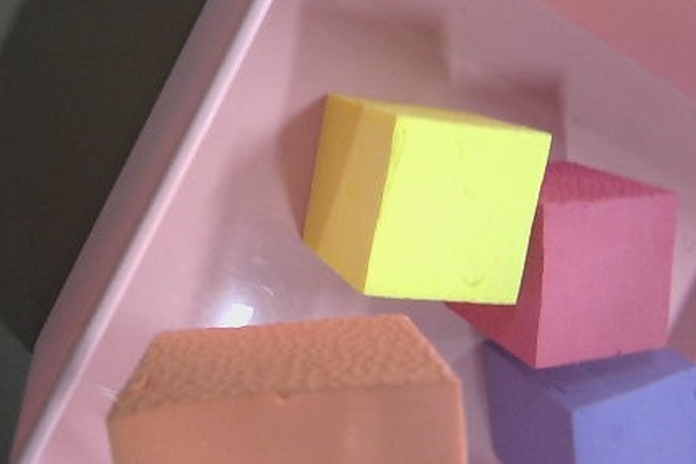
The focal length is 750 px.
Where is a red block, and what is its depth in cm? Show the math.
Pixel: (592, 302)
Edges: (529, 364), (655, 186)
Apparent span = √((655 − 529)² + (364 − 186)²) = 218 px
Actual span ≈ 8.2 cm
Distance from the camera = focal length × actual span ÷ apparent span = 750 × 8.2 ÷ 218 = 28.2 cm
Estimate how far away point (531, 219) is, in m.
0.266
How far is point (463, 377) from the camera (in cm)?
34.2
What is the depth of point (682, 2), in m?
0.260
